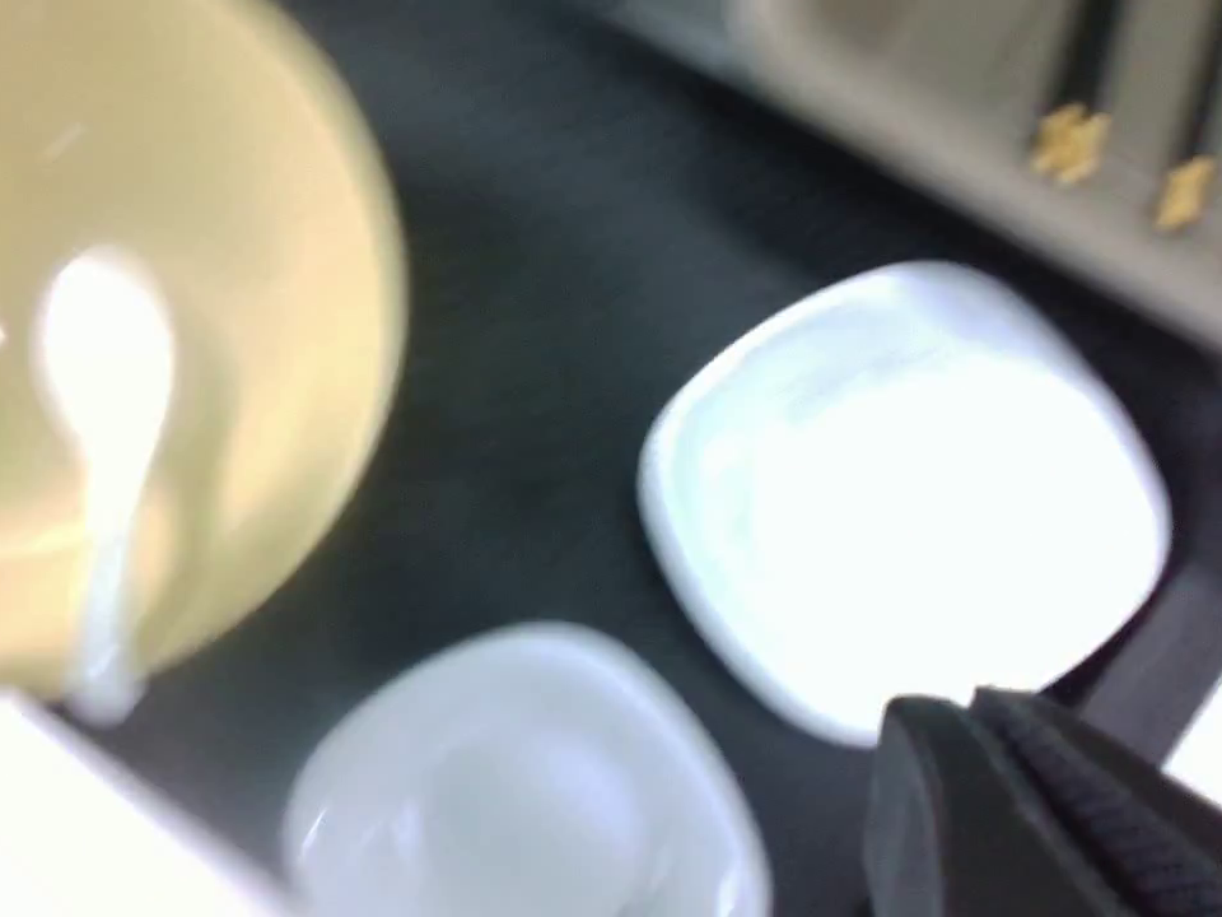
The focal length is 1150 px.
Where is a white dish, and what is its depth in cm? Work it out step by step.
Pixel: (903, 494)
Endpoints: (703, 635), (1097, 378)
Span in pixels = sqrt((1097 - 703)**2 + (635 - 378)**2) = 470 px
Real span ~ 13.3 cm
Depth = focal length * real span / span in pixels = 1150 * 13.3 / 470 = 32.5 cm
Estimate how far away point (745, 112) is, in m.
0.365
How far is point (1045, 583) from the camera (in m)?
0.324
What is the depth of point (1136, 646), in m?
0.314
